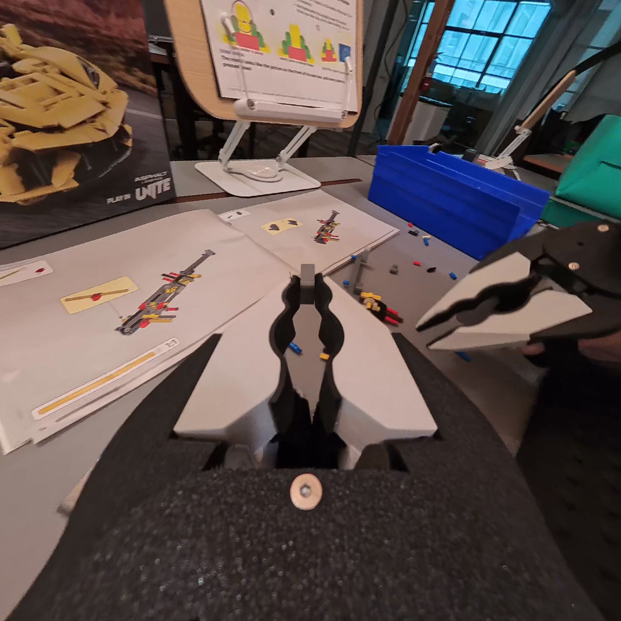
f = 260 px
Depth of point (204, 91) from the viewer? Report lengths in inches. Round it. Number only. 13
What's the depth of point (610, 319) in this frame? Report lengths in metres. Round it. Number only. 0.17
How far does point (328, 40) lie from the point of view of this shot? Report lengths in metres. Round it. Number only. 0.43
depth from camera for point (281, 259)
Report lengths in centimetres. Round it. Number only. 32
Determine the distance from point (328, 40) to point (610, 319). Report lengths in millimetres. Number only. 540
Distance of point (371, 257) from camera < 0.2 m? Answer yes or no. no
